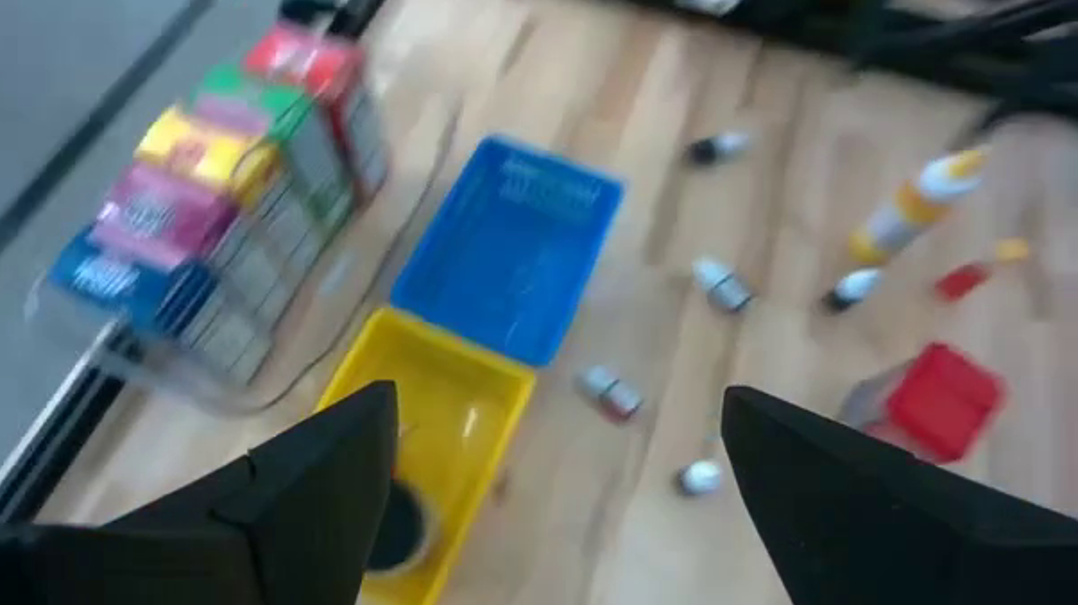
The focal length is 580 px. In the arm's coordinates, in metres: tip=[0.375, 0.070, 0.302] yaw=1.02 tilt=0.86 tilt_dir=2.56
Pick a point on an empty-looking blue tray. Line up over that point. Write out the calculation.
Empty-looking blue tray: at (498, 267)
Going straight down, the gripper lands at: (514, 563)
Gap right in the image ~ -0.011 m
Gap up in the image ~ 0.209 m
Image right, in the arm's axes = (cos(yaw), sin(yaw)) = (cos(1.02), sin(1.02)) = (0.523, 0.852)
Image up, in the arm's axes = (-sin(yaw), cos(yaw)) = (-0.852, 0.523)
Move = gap right * image right + gap up * image up = -0.011 * (0.523, 0.852) + 0.209 * (-0.852, 0.523) = (-0.184, 0.100) m
New position = tip + move = (0.375, 0.070) + (-0.184, 0.100) = (0.191, 0.170) m
Length of the move = sqrt((-0.184)**2 + 0.100**2) = 0.209 m
Lined up before moving (within 0.02 m)? 0.209 >= 0.02, so no
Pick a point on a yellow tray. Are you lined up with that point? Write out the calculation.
Yellow tray: at (462, 387)
Going straight down, the gripper lands at: (514, 563)
Gap right in the image ~ -0.035 m
Gap up in the image ~ 0.111 m
Image right, in the arm's axes = (cos(yaw), sin(yaw)) = (cos(1.02), sin(1.02)) = (0.523, 0.852)
Image up, in the arm's axes = (-sin(yaw), cos(yaw)) = (-0.852, 0.523)
Move = gap right * image right + gap up * image up = -0.035 * (0.523, 0.852) + 0.111 * (-0.852, 0.523) = (-0.113, 0.028) m
New position = tip + move = (0.375, 0.070) + (-0.113, 0.028) = (0.262, 0.098) m
Length of the move = sqrt((-0.113)**2 + 0.028**2) = 0.116 m
Lined up (within 0.02 m)? 0.116 >= 0.02, so no
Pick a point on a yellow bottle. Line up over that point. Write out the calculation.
Yellow bottle: at (948, 178)
Going straight down, the gripper lands at: (514, 563)
Gap right in the image ~ 0.281 m
Gap up in the image ~ 0.219 m
Image right, in the arm's axes = (cos(yaw), sin(yaw)) = (cos(1.02), sin(1.02)) = (0.523, 0.852)
Image up, in the arm's axes = (-sin(yaw), cos(yaw)) = (-0.852, 0.523)
Move = gap right * image right + gap up * image up = 0.281 * (0.523, 0.852) + 0.219 * (-0.852, 0.523) = (-0.040, 0.354) m
New position = tip + move = (0.375, 0.070) + (-0.040, 0.354) = (0.335, 0.424) m
Length of the move = sqrt((-0.040)**2 + 0.354**2) = 0.356 m
Lined up before moving (within 0.02 m)? 0.356 >= 0.02, so no
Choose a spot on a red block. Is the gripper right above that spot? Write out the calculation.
Red block: at (944, 400)
Going straight down, the gripper lands at: (514, 563)
Gap right in the image ~ 0.243 m
Gap up in the image ~ 0.076 m
Image right, in the arm's axes = (cos(yaw), sin(yaw)) = (cos(1.02), sin(1.02)) = (0.523, 0.852)
Image up, in the arm's axes = (-sin(yaw), cos(yaw)) = (-0.852, 0.523)
Move = gap right * image right + gap up * image up = 0.243 * (0.523, 0.852) + 0.076 * (-0.852, 0.523) = (0.062, 0.247) m
New position = tip + move = (0.375, 0.070) + (0.062, 0.247) = (0.437, 0.317) m
Length of the move = sqrt(0.062**2 + 0.247**2) = 0.255 m
Lined up (within 0.02 m)? 0.255 >= 0.02, so no
